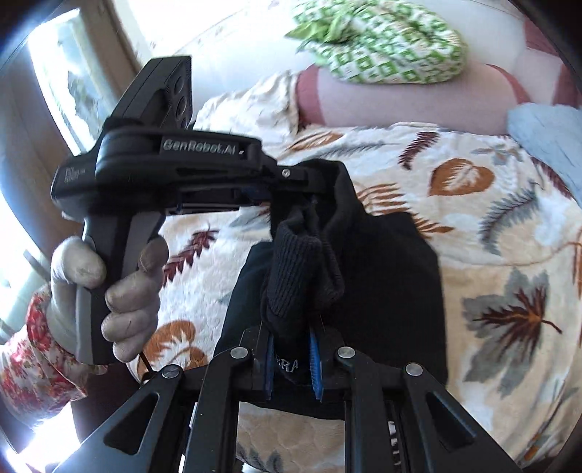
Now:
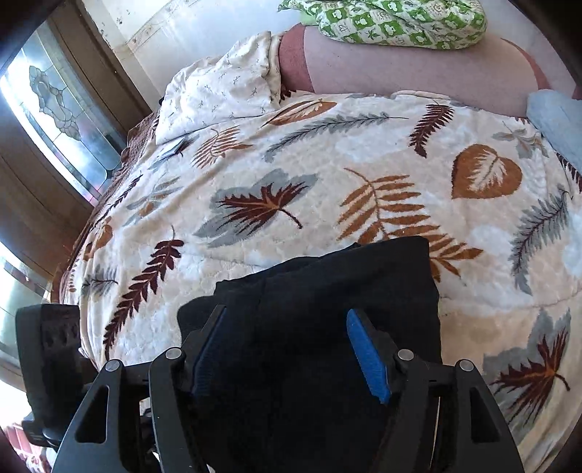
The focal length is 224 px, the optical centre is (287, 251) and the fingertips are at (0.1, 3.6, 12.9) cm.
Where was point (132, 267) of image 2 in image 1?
[171, 250]
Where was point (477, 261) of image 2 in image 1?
[449, 234]
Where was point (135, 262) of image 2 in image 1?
[173, 246]
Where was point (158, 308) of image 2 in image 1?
[192, 277]
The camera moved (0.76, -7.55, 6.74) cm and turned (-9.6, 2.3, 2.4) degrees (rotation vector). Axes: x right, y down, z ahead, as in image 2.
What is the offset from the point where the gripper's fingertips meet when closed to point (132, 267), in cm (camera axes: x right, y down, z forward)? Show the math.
In image 1: (171, 250)
Lens distortion: too large to triangulate
Estimated depth ≈ 27.0 cm
Right of the camera ≈ -22.6 cm
Down from the camera ≈ 2.5 cm
Offset = (right, down, depth) − fingertips = (-22.6, 2.5, 27.0) − (0.1, 3.6, 12.9) = (-22.7, -1.1, 14.1) cm
Is that point where the fingertips would close? no
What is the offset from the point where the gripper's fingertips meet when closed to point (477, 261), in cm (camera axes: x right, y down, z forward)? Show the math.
In image 1: (449, 234)
Lens distortion: too large to triangulate
Estimated depth ≈ 15.5 cm
Right of the camera ≈ 18.0 cm
Down from the camera ≈ 0.9 cm
Offset = (right, down, depth) − fingertips = (18.0, 0.9, 15.5) − (0.1, 3.6, 12.9) = (17.9, -2.7, 2.6) cm
Is that point where the fingertips would close? no
